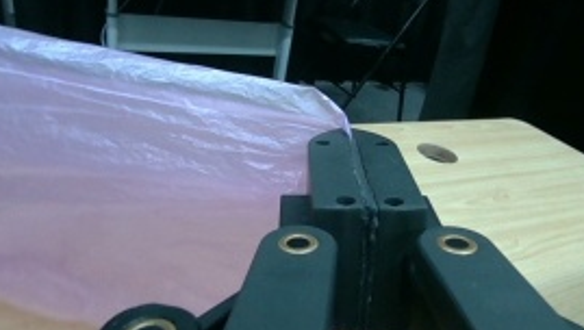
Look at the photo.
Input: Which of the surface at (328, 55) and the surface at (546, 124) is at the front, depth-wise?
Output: The surface at (546, 124)
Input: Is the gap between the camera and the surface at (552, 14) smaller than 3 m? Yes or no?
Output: Yes
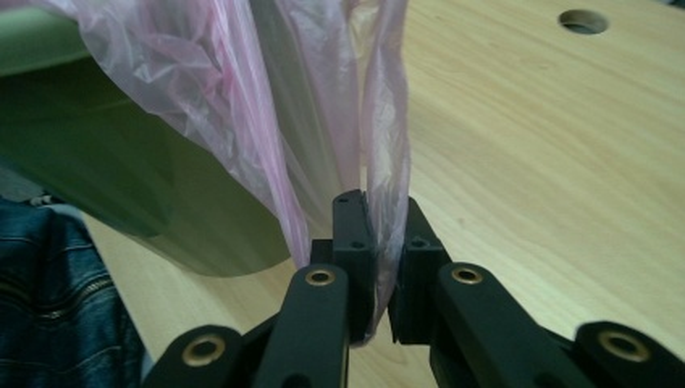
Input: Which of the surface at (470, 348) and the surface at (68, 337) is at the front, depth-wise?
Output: The surface at (470, 348)
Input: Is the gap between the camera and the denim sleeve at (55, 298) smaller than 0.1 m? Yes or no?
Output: No
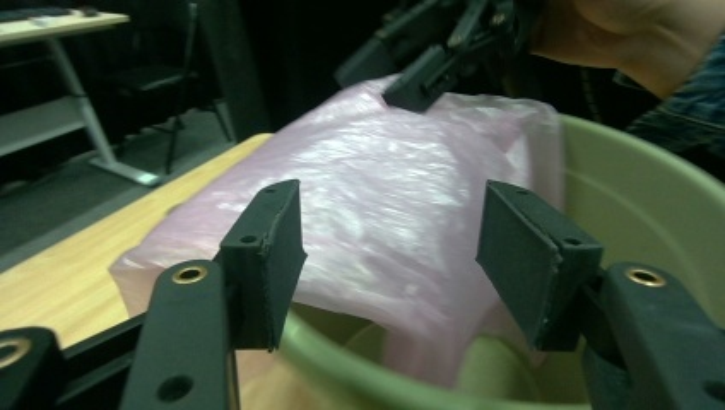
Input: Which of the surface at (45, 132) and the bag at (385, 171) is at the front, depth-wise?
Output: The bag at (385, 171)
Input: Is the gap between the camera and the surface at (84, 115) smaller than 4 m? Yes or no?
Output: Yes
